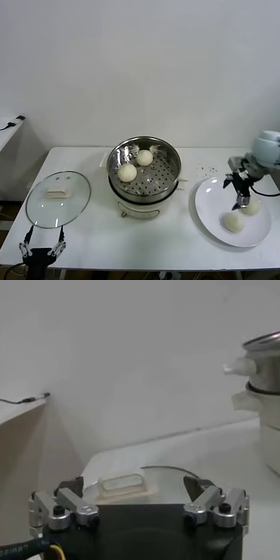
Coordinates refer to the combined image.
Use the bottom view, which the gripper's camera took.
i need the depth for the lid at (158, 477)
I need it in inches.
20.6 in
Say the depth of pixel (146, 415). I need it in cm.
73.7 cm
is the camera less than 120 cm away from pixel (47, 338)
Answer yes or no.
yes
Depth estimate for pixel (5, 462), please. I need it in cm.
82.1 cm
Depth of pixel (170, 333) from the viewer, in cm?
67.0 cm
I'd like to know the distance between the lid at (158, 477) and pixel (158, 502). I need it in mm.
87 mm
